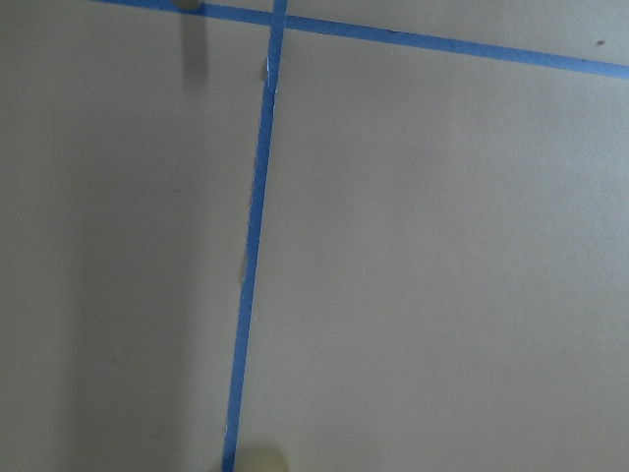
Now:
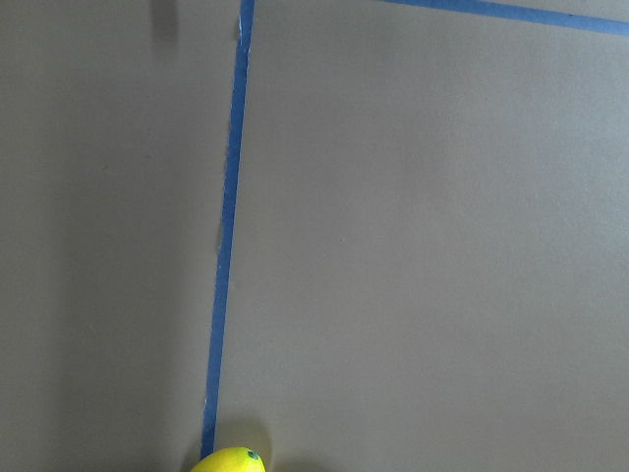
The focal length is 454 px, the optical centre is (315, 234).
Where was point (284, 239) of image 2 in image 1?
[306, 271]
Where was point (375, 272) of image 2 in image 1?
[393, 305]
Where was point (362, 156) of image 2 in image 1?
[382, 193]
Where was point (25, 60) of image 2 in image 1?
[60, 97]
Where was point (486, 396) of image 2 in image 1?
[500, 427]
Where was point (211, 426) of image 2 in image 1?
[231, 452]
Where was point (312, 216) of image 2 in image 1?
[333, 250]
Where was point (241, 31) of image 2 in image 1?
[268, 73]
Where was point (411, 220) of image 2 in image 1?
[428, 255]
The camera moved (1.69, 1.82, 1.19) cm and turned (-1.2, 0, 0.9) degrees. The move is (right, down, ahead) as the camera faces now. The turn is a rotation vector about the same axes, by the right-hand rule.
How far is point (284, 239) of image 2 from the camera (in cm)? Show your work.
In image 1: (306, 271)
Lens distortion: small
Corrected for the turn = (306, 271) rotated by (1.2, 0, -0.9) degrees = (307, 262)
Parallax in x = 307 - 284 = 23 px
Pixels from centre = 307 - 315 = -8 px
Depth = (focal length * move right - pixels from centre * move ahead) / parallax = (454 * 1.69 - (-8) * 1.19) / 23 = (767.26 - (-9.52)) / 23 = 776.78 / 23 = 33.8 cm
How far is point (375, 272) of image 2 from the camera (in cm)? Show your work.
In image 1: (393, 305)
Lens distortion: small
Corrected for the turn = (393, 305) rotated by (1.2, 0, -0.9) degrees = (394, 294)
Parallax in y = 294 - 272 = 22 px
Pixels from centre = 294 - 234 = 60 px
Depth = (focal length * move down - pixels from centre * move ahead) / parallax = (454 * 1.82 - 60 * 1.19) / 22 = (826.28 - 71.4) / 22 = 754.88 / 22 = 34.3 cm
